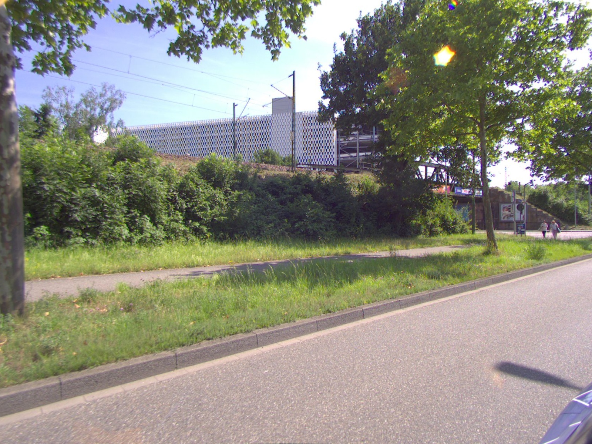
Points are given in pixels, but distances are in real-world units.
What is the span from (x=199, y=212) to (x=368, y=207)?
54.2 ft

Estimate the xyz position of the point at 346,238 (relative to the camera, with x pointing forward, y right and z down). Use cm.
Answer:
(2317, 314, 96)

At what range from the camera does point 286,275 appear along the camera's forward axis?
8.24 m

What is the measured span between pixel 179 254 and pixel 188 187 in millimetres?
7066

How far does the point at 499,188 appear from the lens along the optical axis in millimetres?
58588

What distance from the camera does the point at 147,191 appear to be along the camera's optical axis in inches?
653

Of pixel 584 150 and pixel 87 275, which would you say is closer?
pixel 87 275

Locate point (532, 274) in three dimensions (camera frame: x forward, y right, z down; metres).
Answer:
(10.42, 6.61, 1.42)

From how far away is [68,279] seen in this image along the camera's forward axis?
8.73m

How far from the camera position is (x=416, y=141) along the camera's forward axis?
16.2 meters

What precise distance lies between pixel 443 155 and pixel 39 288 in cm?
2963

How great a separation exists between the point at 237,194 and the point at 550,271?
13.4m

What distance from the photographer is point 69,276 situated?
911cm

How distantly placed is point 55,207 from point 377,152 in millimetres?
22832

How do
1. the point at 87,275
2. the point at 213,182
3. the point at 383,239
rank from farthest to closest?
the point at 383,239, the point at 213,182, the point at 87,275

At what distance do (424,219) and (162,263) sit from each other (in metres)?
23.5

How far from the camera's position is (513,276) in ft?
32.0

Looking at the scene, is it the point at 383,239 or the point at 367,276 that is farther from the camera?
the point at 383,239

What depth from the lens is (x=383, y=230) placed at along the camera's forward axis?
26.7 meters

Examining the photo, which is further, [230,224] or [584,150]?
[584,150]

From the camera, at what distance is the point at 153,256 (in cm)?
1235

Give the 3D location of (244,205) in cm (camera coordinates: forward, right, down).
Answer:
(1842, -259, -78)

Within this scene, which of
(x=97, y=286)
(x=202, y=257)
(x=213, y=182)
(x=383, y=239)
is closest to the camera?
(x=97, y=286)
